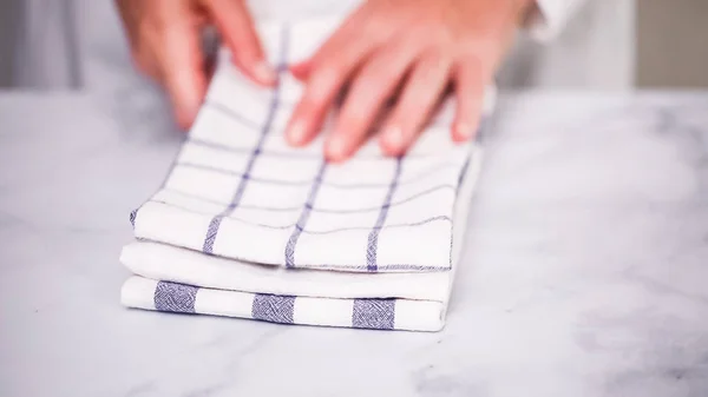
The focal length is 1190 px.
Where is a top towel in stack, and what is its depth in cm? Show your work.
Pixel: (299, 214)
Edge pixels: (143, 204), (465, 225)
Size in the image = sqrt((465 - 143)**2 + (225 - 204)**2) = 323 px
True size ~ 17.0 cm
Depth = focal length * true size / size in the image = 1190 * 17.0 / 323 = 62.6 cm
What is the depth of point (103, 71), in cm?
95.4
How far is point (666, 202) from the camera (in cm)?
70.7
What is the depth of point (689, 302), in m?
0.618
